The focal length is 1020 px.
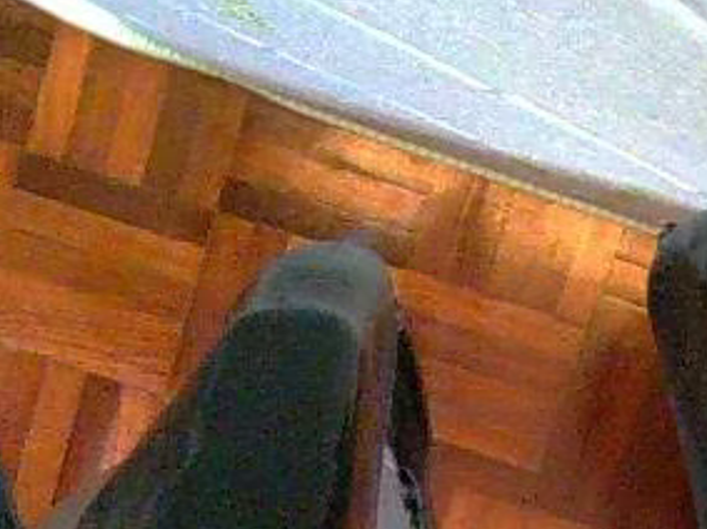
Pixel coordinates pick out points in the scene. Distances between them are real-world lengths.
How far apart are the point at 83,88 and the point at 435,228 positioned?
251 millimetres

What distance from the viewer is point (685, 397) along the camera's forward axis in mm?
93

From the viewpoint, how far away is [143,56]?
0.708 m

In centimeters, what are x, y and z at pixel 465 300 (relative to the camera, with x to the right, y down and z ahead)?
(7.7, 2.6, 69.0)

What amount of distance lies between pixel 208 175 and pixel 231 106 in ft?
0.161

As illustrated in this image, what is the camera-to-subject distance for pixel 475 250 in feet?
2.250

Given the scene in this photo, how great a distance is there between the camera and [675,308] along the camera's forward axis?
0.306 ft

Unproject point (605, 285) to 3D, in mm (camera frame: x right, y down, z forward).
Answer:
(172, 15, 675)

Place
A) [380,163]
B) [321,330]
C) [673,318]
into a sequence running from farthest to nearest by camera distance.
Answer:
1. [380,163]
2. [673,318]
3. [321,330]

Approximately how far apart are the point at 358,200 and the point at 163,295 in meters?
0.150

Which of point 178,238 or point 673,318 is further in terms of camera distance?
point 178,238

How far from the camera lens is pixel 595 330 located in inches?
26.75

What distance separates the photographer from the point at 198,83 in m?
0.703

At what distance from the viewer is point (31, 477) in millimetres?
750

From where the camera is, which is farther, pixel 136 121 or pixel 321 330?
pixel 136 121

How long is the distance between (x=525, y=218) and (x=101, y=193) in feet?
0.941

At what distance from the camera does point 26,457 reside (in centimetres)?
75.0

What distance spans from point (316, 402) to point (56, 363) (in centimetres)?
69.7

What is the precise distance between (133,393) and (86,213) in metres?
0.127

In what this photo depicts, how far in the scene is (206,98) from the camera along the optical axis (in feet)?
2.310

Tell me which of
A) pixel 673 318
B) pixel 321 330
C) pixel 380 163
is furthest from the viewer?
pixel 380 163

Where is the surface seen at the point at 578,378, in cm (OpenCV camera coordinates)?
(15.5, 7.9, 68.4)
